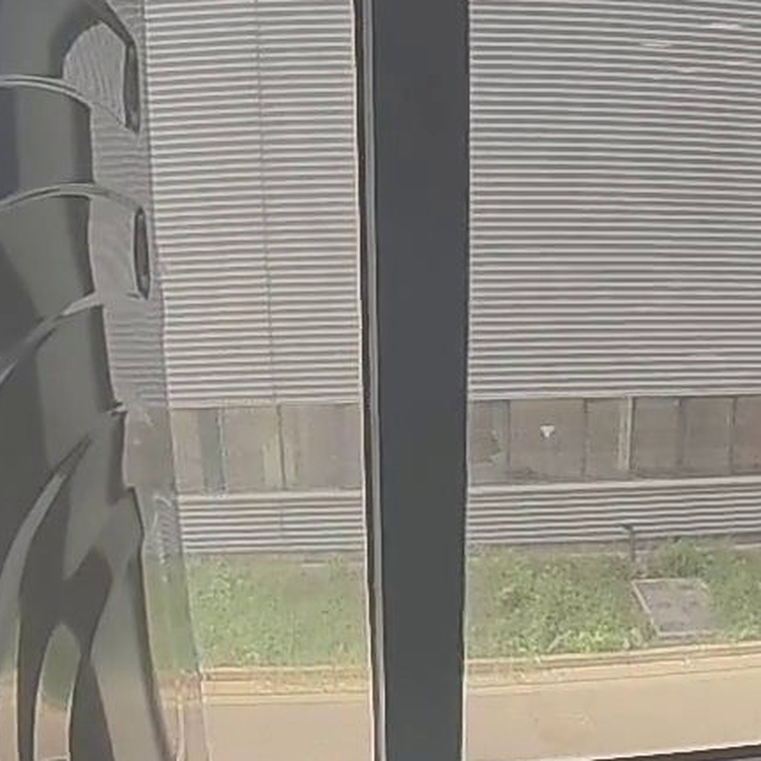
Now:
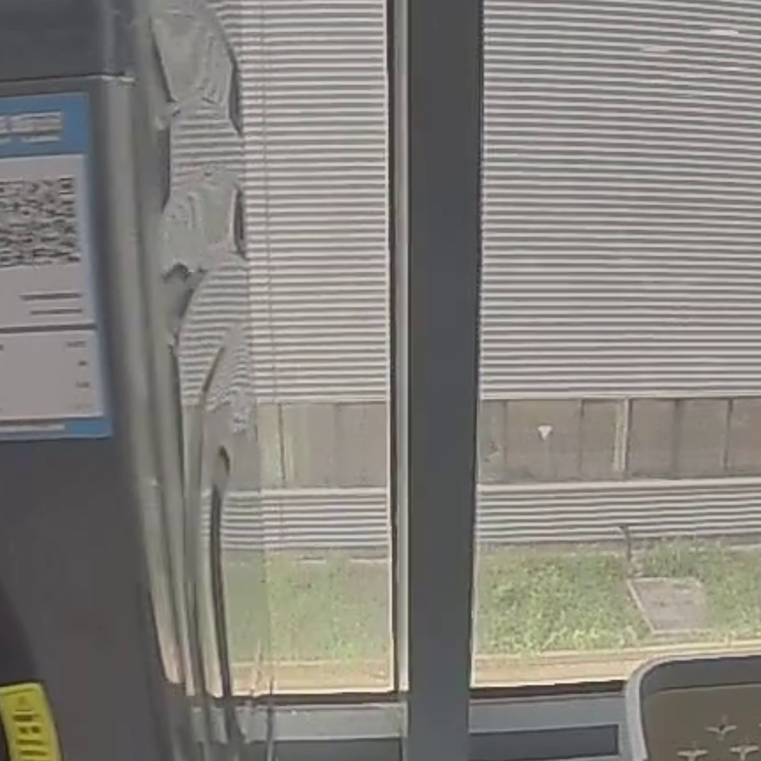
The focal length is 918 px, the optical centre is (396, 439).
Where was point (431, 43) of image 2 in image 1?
[404, 13]
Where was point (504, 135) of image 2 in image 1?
[496, 130]
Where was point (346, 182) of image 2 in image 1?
[307, 188]
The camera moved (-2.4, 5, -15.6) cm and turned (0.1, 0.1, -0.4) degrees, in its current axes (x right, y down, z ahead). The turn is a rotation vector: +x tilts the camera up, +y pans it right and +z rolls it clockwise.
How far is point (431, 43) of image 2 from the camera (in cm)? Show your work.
Same point in image 1: (404, 13)
Lens distortion: too large to triangulate
Estimated depth ≈ 72.8 cm
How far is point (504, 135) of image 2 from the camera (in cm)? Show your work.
Same point in image 1: (496, 130)
Lens distortion: too large to triangulate
Estimated depth ≈ 90.1 cm
